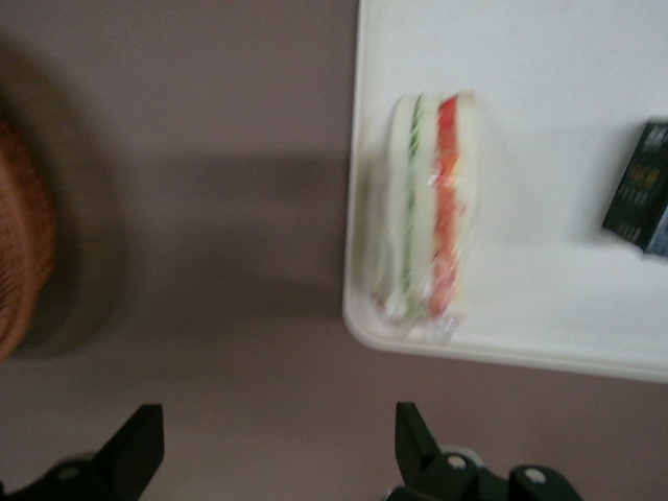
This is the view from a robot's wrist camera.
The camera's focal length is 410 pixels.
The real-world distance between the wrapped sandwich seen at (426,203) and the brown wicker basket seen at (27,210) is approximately 27.2 centimeters.
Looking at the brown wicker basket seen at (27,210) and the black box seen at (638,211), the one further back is the brown wicker basket.
